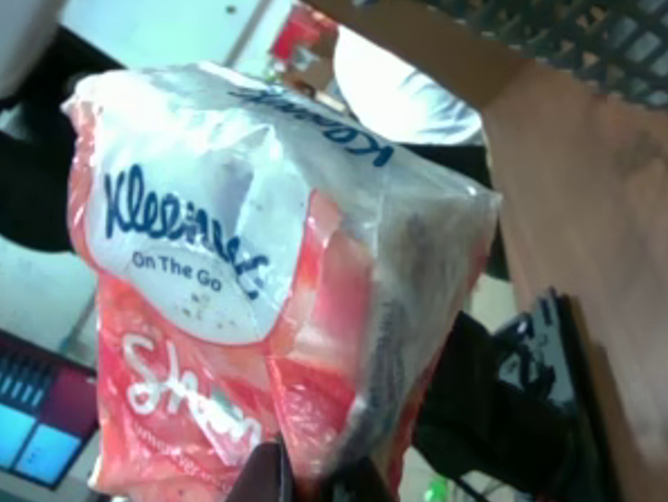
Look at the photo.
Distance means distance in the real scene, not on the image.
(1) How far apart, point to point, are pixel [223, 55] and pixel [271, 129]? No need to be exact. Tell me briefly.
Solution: Just about 268 cm.
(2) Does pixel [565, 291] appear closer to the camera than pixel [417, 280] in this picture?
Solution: No
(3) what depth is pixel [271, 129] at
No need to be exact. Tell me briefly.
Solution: That's 10 cm.
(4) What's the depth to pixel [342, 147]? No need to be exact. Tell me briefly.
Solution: It's roughly 10 cm from the lens.
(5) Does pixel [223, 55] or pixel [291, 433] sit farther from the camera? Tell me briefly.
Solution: Pixel [223, 55], it's more distant.
